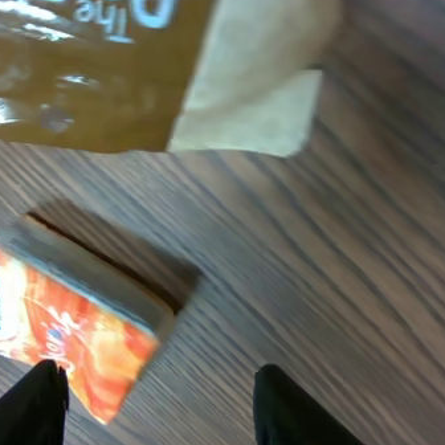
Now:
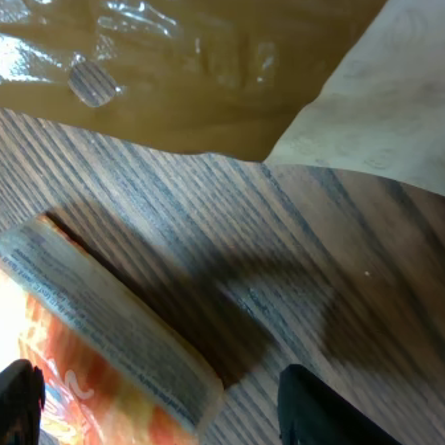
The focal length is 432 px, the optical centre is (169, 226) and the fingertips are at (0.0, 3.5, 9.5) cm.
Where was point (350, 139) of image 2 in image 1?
[214, 131]
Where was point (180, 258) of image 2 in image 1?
[128, 226]
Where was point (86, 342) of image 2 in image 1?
[72, 289]
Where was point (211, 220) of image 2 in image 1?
[145, 196]
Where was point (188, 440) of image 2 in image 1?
[151, 341]
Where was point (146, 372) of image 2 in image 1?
[116, 303]
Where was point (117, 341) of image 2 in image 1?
[93, 287]
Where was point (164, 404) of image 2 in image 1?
[131, 321]
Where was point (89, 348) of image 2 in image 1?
[75, 293]
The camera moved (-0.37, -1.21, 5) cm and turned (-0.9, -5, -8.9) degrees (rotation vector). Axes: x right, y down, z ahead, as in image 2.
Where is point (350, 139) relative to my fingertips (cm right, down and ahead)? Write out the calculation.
In image 1: (214, 131)
Lens distortion: small
Without the rotation = (214, 131) rotated by (0.9, 5, 8.9) degrees = (268, 134)
Disparity in x = 268 − 350 = -82 px
Pixels from centre = 268 − 169 = 99 px
Depth = (focal length × move right − pixels from centre × move ahead) ÷ disparity = (432 × (-0.37) − 99 × 5) ÷ (-82) = (-159.84 − 495) ÷ (-82) = -654.84 ÷ (-82) = 8.0 cm
Right of the camera = (x − centre x) × depth ÷ focal length = (350 − 169) × 8.0 ÷ 432 = 3.4 cm
Down from the camera = (y − centre y) × depth ÷ focal length = (139 − 226) × 8.0 ÷ 432 = -1.6 cm
From the fingertips = (right, down, depth) − fingertips = (3.4, -1.6, 8.0) − (0.0, 3.5, 9.5) = (3.4, -5.1, -1.5) cm
Between the fingers? no
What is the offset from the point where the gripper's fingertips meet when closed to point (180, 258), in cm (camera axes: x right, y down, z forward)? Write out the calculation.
In image 1: (128, 226)
Lens distortion: small
Without the rotation = (128, 226) rotated by (0.9, 5, 8.9) degrees = (167, 216)
Disparity in y = 216 − 258 = -42 px
Pixels from centre = 216 − 226 = -10 px
Depth = (focal length × move down − pixels from centre × move ahead) ÷ disparity = (432 × (-1.21) − (-10) × 5) ÷ (-42) = (-522.72 − (-50)) ÷ (-42) = -472.72 ÷ (-42) = 11.3 cm
Right of the camera = (x − centre x) × depth ÷ focal length = (180 − 169) × 11.3 ÷ 432 = 0.3 cm
Down from the camera = (y − centre y) × depth ÷ focal length = (258 − 226) × 11.3 ÷ 432 = 0.8 cm
From the fingertips = (right, down, depth) − fingertips = (0.3, 0.8, 11.3) − (0.0, 3.5, 9.5) = (0.3, -2.7, 1.8) cm
Between the fingers? no
